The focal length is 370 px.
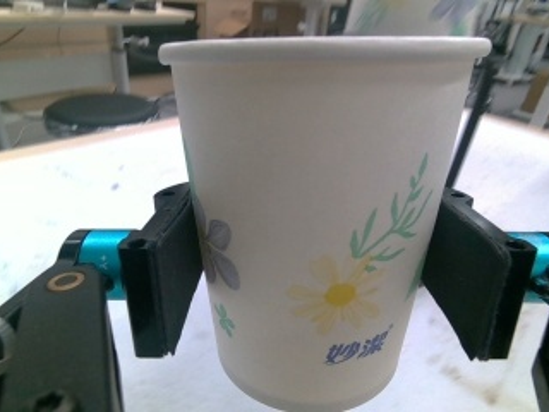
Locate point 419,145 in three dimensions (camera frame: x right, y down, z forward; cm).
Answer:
(2.7, -1.1, 6.8)

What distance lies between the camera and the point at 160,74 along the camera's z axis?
8.460ft

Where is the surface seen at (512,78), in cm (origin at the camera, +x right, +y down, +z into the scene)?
(268.2, -144.2, 416.5)

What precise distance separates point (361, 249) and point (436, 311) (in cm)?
16.0

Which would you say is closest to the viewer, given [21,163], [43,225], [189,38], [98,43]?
[43,225]

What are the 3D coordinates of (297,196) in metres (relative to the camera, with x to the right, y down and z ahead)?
(0.004, -0.002, 0.068)

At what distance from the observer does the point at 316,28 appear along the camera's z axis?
2117mm

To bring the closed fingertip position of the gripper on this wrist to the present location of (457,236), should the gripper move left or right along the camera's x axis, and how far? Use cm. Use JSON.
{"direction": "right", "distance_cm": 3.1}

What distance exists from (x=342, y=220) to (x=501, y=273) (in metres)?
0.031

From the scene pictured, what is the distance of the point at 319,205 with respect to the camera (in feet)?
0.224

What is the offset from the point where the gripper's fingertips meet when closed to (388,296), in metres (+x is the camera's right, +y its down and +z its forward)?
(0.015, 0.012, -0.032)

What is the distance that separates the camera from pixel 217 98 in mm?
66

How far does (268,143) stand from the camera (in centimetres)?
6.5

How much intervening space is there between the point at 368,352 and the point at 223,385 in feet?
0.313

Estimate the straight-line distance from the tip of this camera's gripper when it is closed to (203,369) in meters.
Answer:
0.092

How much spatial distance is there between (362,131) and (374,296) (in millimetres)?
37

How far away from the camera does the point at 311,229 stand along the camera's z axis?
0.231 ft

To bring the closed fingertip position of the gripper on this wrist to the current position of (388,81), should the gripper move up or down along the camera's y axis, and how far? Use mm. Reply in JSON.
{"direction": "up", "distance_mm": 28}

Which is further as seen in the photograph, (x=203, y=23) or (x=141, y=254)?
(x=203, y=23)

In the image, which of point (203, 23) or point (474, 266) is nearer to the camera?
point (474, 266)

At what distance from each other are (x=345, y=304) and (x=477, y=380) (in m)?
0.137

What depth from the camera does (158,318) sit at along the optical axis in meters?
0.074

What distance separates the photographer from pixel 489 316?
0.072 m

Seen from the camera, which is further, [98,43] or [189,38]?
[189,38]

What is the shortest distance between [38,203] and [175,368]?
0.174 metres

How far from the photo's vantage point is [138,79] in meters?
2.493

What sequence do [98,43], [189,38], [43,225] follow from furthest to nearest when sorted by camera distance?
[189,38] → [98,43] → [43,225]
